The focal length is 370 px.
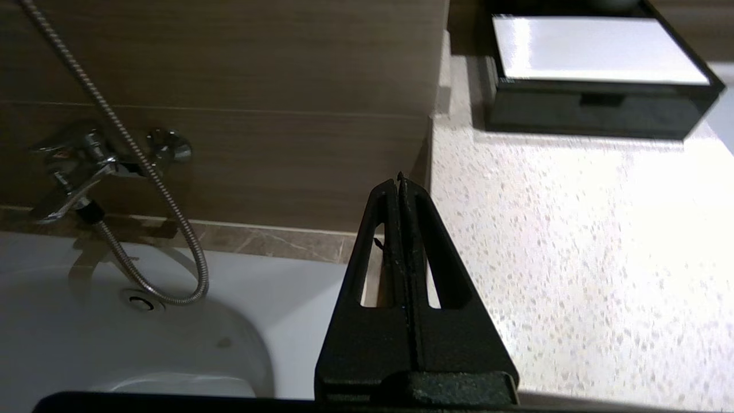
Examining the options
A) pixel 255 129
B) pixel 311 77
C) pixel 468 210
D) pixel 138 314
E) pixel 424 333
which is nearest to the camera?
pixel 424 333

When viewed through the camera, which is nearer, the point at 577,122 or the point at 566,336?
the point at 566,336

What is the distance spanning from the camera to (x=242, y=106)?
479 millimetres

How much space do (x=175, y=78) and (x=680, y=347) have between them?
566mm

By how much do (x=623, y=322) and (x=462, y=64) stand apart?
0.399 metres

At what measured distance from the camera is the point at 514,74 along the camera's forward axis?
0.387 m

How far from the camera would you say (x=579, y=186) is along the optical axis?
37.0 centimetres

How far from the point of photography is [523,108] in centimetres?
40.3

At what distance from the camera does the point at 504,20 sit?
1.560 ft

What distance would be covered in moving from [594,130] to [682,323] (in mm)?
221

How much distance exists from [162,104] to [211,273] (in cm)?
26.7

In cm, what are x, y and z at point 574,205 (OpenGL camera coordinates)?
(20.0, 0.1, -35.6)

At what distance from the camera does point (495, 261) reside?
322mm

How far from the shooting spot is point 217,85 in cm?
46.0

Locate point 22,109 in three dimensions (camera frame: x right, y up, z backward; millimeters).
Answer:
(-497, 139, -537)

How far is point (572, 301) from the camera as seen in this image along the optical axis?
29.2cm

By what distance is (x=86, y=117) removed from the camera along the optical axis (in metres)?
0.525

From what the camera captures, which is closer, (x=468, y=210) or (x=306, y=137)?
(x=468, y=210)

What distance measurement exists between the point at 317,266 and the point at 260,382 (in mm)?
200

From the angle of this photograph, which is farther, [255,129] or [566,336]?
[255,129]

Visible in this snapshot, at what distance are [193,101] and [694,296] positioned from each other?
559 mm

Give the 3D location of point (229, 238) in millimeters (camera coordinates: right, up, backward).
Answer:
(-243, -56, -658)

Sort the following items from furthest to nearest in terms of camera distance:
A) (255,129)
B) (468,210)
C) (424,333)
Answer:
(255,129)
(468,210)
(424,333)
